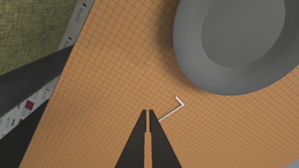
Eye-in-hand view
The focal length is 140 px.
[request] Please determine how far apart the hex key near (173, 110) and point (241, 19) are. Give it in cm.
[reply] 17.5
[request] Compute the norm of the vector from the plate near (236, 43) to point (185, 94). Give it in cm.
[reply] 11.0
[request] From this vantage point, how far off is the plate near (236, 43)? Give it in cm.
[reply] 21.3
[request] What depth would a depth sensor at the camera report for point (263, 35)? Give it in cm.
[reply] 20.8
